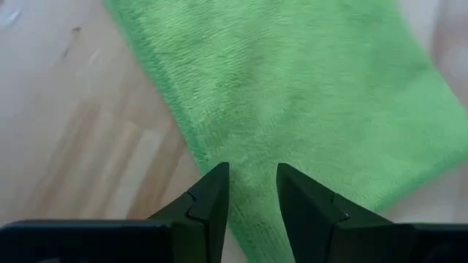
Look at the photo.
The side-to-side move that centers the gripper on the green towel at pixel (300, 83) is 2.6 cm to the right.
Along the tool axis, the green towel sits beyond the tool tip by 3.7 cm.
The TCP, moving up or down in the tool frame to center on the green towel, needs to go 3.7 cm up.
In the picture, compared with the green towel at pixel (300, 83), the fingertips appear lower.
